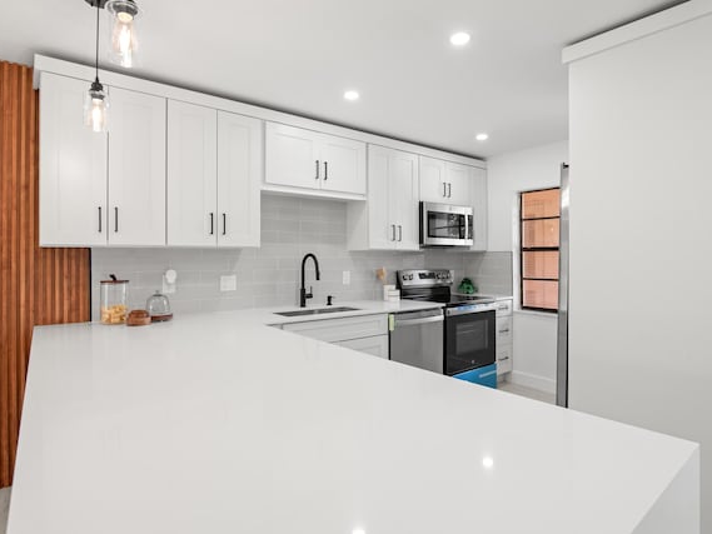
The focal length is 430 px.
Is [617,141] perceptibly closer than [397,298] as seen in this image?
Yes

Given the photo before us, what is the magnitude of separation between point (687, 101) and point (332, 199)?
2553mm

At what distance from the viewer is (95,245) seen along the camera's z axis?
2469mm

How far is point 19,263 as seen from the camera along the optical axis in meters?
2.53

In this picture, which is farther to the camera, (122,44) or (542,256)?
(542,256)

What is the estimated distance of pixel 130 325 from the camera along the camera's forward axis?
7.89 ft

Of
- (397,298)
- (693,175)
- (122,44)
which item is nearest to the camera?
(122,44)

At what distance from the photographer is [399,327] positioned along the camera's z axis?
3569 mm

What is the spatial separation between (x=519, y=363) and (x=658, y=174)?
305cm

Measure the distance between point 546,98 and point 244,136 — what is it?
219 centimetres

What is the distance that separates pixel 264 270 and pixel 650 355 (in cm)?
265

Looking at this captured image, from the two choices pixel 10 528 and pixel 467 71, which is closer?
pixel 10 528

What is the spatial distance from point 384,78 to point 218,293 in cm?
196

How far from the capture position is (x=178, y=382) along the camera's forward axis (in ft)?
4.20

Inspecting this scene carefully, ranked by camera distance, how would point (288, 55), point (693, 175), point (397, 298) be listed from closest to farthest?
point (693, 175)
point (288, 55)
point (397, 298)

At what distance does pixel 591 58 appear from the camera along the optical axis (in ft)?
7.35

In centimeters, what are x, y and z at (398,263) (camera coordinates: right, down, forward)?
(45, -4, 452)

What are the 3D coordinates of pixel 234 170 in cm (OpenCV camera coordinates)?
(-86, -68, 302)

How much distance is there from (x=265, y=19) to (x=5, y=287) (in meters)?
2.12

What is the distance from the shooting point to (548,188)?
173 inches

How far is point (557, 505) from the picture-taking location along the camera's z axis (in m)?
0.62

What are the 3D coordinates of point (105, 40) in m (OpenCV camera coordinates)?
(-1.30, -1.18, 2.23)

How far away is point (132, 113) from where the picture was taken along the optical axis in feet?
8.54
